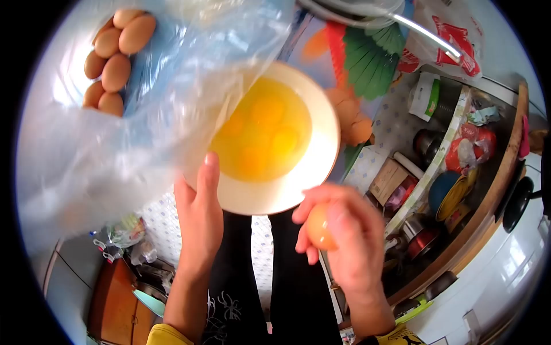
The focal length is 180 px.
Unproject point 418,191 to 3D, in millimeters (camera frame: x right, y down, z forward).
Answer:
(598, 68, 631)

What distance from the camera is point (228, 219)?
0.358 meters

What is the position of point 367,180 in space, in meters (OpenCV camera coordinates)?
(0.486, 0.026, 0.971)

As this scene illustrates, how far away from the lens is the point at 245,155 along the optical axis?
19.9 cm

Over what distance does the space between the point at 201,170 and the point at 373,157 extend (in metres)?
0.938

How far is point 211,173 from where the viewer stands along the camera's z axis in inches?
5.99

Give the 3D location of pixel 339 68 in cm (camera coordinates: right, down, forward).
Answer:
(6.8, -13.9, 19.0)

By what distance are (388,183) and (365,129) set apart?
0.829 metres

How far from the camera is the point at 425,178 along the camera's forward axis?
604 millimetres

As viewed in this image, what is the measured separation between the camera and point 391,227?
738 millimetres

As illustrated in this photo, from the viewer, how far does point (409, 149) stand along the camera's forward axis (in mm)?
888

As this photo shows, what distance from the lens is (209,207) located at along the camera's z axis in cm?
14.9

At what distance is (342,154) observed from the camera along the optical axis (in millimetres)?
259

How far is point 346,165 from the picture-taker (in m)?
0.268

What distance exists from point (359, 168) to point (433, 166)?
0.420 m
